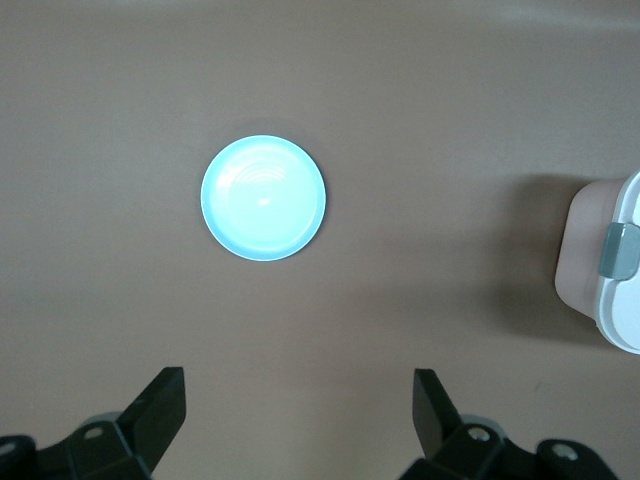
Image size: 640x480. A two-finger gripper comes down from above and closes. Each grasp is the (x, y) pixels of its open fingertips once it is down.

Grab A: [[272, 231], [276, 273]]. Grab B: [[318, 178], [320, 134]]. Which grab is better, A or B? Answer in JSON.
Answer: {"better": "A", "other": "finger_hits_object"}

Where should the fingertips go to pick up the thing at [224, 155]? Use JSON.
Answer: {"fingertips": [[258, 174], [260, 130]]}

